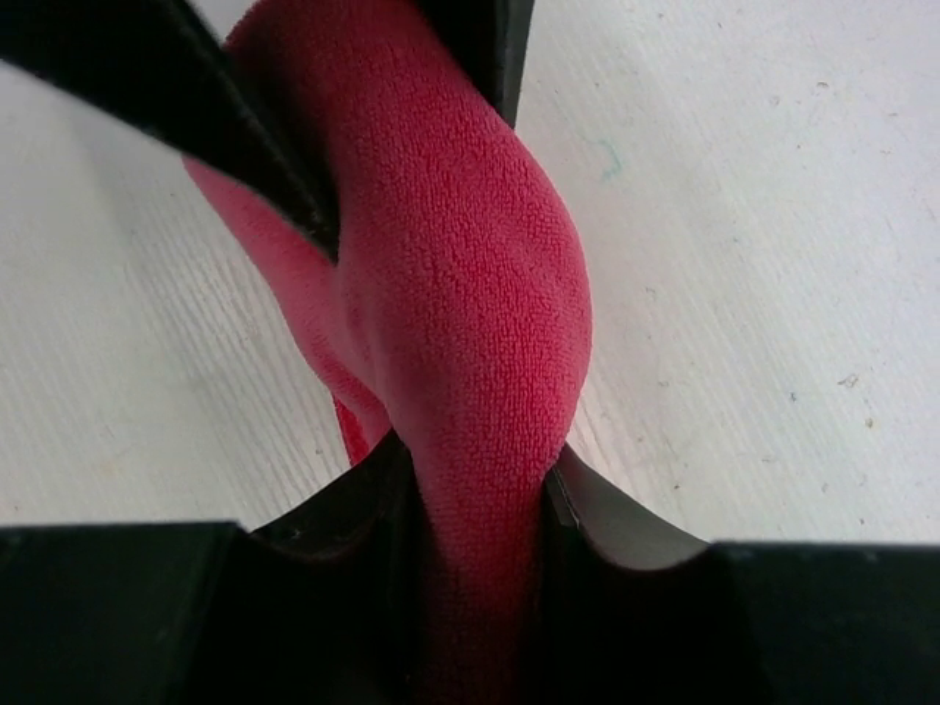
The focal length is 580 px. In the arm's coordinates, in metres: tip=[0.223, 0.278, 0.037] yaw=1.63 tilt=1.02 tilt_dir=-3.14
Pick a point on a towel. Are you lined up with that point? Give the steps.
Towel: pixel (445, 331)
Spot straight below the gripper: (476, 431)
Error right in the image ≈ -0.009 m
Error up in the image ≈ 0.017 m
Image right, in the arm's axes = (cos(yaw), sin(yaw)) = (cos(1.63), sin(1.63)) = (-0.059, 0.998)
Image up, in the arm's axes = (-sin(yaw), cos(yaw)) = (-0.998, -0.059)
Move = error right × image right + error up × image up = -0.009 × (-0.059, 0.998) + 0.017 × (-0.998, -0.059) = (-0.016, -0.010) m
Goal = tip + move = (0.223, 0.278) + (-0.016, -0.010) = (0.207, 0.268) m
Distance to move = √((-0.016)² + (-0.010)²) = 0.019 m
Lined up (within 0.02 m)? 0.019 < 0.02, so yes
